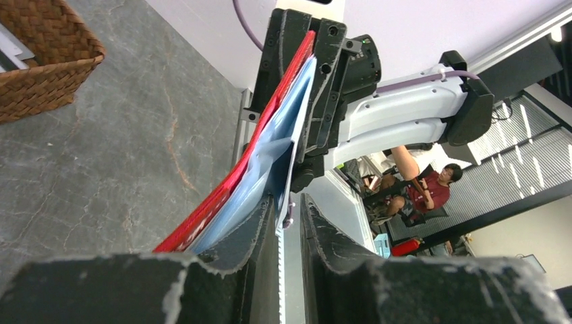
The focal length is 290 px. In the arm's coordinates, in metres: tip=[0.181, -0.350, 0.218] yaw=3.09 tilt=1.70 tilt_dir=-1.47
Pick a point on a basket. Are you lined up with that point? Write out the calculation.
Basket: pixel (42, 21)
Where the gripper would land if it went straight down: (92, 319)
Offset right in the picture ≈ -0.186 m
Offset up in the picture ≈ 0.206 m
Picture right, in the arm's axes = (cos(yaw), sin(yaw)) = (cos(3.09), sin(3.09)) = (-0.999, 0.052)
Picture up, in the arm's axes = (-sin(yaw), cos(yaw)) = (-0.052, -0.999)
Move = offset right × picture right + offset up × picture up = -0.186 × (-0.999, 0.052) + 0.206 × (-0.052, -0.999) = (0.175, -0.215) m
New position = tip + move = (0.181, -0.350) + (0.175, -0.215) = (0.356, -0.565) m
Length of the move = √(0.175² + (-0.215)²) = 0.277 m
Lined up (within 0.02 m)? 0.277 ≥ 0.02, so no
